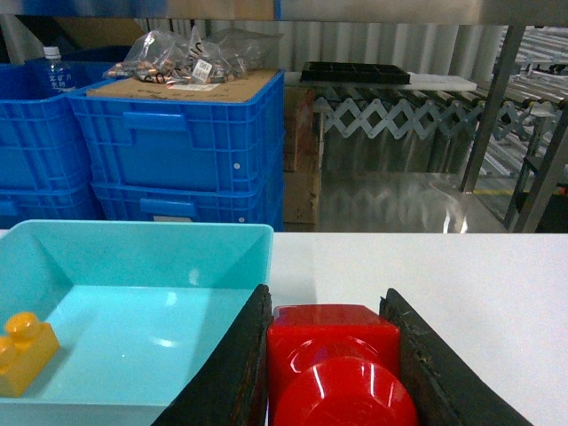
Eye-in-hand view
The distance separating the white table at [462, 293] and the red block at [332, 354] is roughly 500 mm.
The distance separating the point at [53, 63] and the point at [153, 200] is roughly 492 mm.
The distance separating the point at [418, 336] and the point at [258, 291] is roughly 40 mm.
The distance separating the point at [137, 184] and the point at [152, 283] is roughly 249 mm.
